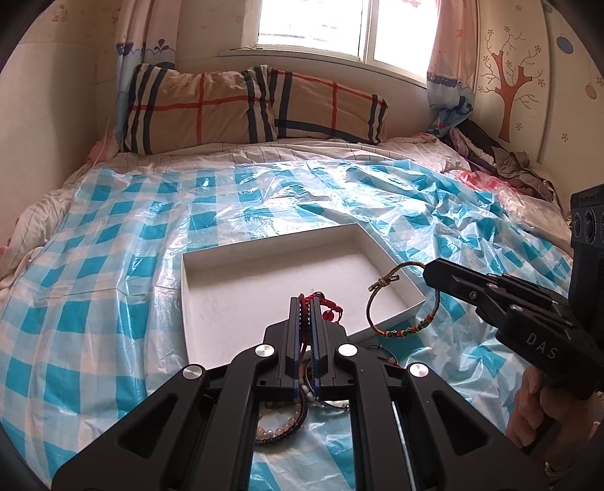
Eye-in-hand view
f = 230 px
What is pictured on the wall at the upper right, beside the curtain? A reddish-brown tree
What margin of depth does the spot at pixel column 370, row 174 have over the white box at column 234, row 287? Reply in plain English. Seen from the camera, the spot at pixel column 370, row 174 lies further off than the white box at column 234, row 287 by about 371 millimetres.
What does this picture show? A black gripper holds a bracelet-like loop over a bed covered with a blue and white checked plastic sheet, with an open white box and more bracelets on it.
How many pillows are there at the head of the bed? There are two pillows.
